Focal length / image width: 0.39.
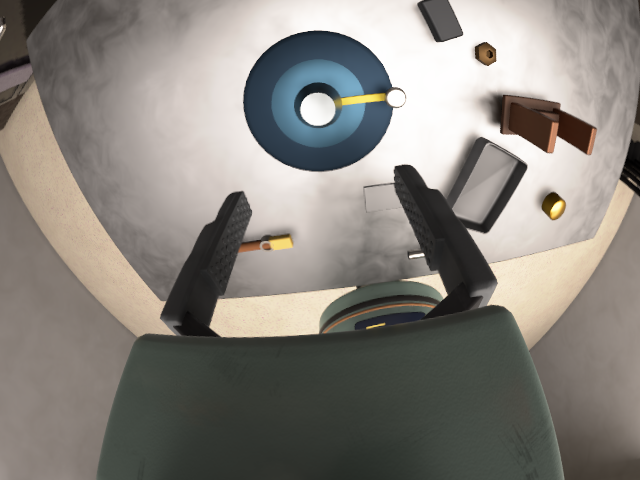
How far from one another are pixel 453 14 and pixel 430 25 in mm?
33

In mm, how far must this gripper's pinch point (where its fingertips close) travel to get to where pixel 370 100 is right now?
151

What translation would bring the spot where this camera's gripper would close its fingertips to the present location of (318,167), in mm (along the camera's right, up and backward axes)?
(-1, 55, -145)

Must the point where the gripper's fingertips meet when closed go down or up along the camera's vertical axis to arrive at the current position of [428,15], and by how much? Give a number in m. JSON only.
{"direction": "up", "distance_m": 0.216}

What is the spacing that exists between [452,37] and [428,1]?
5.0 cm

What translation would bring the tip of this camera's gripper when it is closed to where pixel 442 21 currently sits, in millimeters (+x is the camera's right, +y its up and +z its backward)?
(135, 212, -46)

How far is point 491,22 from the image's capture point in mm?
175

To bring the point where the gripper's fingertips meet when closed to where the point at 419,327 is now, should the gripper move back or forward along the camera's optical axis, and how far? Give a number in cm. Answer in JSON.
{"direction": "back", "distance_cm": 9.2}

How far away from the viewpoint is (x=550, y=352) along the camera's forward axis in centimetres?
258.5

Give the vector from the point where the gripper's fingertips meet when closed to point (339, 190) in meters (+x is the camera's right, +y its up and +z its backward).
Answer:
(0.028, 0.042, -0.214)

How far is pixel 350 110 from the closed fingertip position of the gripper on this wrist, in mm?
148

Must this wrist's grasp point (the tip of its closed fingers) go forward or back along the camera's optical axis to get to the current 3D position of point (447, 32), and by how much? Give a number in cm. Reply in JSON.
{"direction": "forward", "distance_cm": 5.4}

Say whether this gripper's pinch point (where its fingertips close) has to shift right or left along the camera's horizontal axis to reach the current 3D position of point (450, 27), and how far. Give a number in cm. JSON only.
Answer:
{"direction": "right", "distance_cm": 14.5}

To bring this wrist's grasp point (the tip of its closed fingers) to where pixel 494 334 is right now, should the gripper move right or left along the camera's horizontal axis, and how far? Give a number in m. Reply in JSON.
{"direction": "right", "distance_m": 0.031}

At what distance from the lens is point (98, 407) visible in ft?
5.232

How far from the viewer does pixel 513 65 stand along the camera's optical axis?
20.6cm

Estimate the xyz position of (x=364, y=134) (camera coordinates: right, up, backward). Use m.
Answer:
(0.048, 0.113, -0.250)

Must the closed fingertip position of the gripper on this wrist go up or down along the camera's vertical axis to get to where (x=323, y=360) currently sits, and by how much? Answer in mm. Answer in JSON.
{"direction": "down", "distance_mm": 47}

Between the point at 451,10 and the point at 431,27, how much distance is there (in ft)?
0.115

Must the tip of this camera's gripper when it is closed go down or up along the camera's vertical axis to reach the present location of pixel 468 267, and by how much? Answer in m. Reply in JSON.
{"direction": "down", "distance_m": 0.035}
